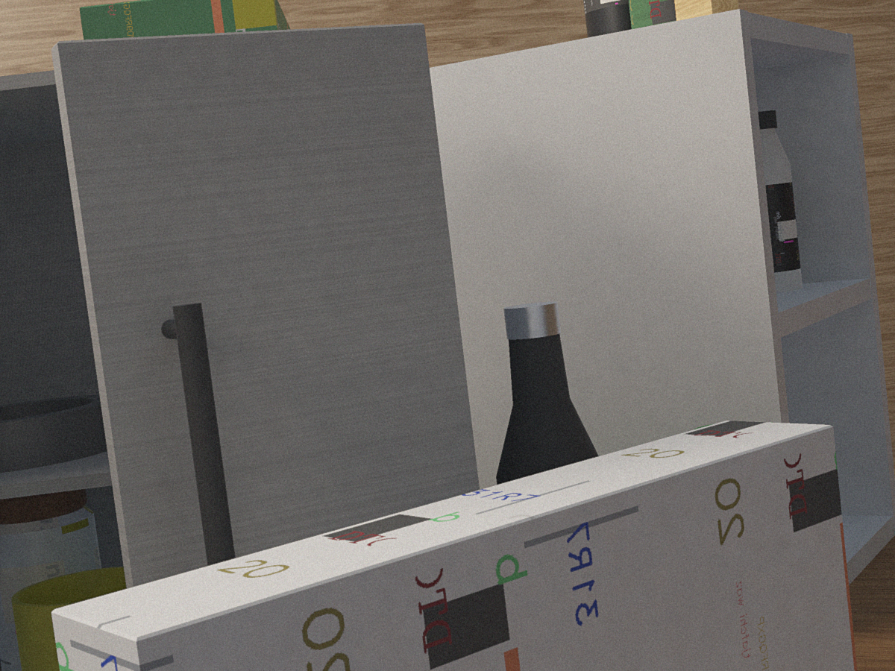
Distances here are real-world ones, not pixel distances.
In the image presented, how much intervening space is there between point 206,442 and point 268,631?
0.551 feet

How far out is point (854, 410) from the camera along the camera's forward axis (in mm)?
1081

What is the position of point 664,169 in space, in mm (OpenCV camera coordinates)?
(136, -104, 871)

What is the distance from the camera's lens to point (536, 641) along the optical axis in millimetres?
433

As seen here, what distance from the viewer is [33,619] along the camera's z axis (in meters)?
0.676

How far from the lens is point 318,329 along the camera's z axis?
23.05 inches

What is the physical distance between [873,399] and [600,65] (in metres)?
0.372

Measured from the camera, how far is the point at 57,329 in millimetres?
876

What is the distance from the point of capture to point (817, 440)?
52.6cm

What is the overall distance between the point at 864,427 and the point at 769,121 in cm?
25.1

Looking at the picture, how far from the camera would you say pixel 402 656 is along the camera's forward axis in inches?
15.75

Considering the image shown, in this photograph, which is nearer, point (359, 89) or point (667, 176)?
point (359, 89)

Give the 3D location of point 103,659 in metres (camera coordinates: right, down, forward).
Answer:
(-0.091, 0.085, 0.365)

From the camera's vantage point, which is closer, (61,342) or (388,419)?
(388,419)

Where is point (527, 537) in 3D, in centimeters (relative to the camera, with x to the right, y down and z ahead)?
(2.5, 6.3, 43.1)

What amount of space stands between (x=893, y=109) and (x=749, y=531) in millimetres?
4052

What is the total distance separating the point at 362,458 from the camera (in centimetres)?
59.5

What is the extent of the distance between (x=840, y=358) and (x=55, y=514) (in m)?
0.613

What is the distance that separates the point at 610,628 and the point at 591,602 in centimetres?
1.3

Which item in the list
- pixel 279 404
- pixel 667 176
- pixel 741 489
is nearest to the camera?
pixel 741 489

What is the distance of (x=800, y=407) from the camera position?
3.618ft

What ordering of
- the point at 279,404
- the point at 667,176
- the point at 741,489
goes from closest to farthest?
the point at 741,489 → the point at 279,404 → the point at 667,176
